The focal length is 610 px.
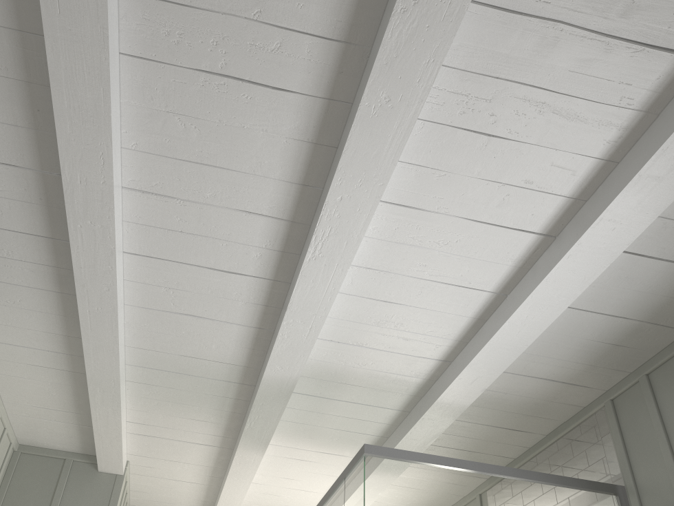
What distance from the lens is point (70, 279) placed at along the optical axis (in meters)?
2.51

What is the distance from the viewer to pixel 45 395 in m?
3.37

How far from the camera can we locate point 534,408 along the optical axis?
127 inches

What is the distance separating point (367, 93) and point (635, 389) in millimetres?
2054

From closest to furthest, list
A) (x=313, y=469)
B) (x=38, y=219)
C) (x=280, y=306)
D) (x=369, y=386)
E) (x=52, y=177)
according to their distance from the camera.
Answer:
(x=52, y=177), (x=38, y=219), (x=280, y=306), (x=369, y=386), (x=313, y=469)

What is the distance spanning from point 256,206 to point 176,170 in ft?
1.00

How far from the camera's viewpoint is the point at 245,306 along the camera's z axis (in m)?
2.61

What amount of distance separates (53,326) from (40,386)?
70 cm

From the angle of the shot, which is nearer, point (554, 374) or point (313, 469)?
point (554, 374)

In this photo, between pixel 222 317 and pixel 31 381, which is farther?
pixel 31 381

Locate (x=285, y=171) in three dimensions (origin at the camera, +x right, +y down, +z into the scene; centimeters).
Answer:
(-17, -27, 201)

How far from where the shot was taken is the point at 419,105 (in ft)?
5.54

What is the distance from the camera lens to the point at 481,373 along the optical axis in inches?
109

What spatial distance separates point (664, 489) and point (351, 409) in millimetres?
1459

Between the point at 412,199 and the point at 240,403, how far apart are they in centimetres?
178

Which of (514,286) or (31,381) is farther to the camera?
(31,381)

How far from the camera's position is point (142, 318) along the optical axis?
2.72 meters

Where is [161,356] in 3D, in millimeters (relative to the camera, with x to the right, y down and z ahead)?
(-878, 515, 2974)

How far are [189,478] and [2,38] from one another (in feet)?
11.3

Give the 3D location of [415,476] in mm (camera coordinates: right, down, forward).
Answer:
(334, 955, 2623)

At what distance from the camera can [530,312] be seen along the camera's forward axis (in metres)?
2.40

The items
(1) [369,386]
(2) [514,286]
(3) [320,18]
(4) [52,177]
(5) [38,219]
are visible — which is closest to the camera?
(3) [320,18]

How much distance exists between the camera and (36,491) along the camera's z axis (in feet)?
12.5
